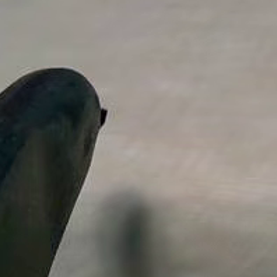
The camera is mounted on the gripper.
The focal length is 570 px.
Could you check which is nearer to the camera, the point at (125, 197) or the cloth at pixel (203, 39)?
The point at (125, 197).
Distance of the point at (148, 126) relative to the cloth at pixel (203, 39)? In inches, please.
2.5 inches.
Please compute the straight-line distance between the point at (41, 49) and the point at (165, 52). In inches, please.
2.1 inches.
What's the distance from my viewpoint to the point at (158, 55)? In inches, please.
8.4 inches.
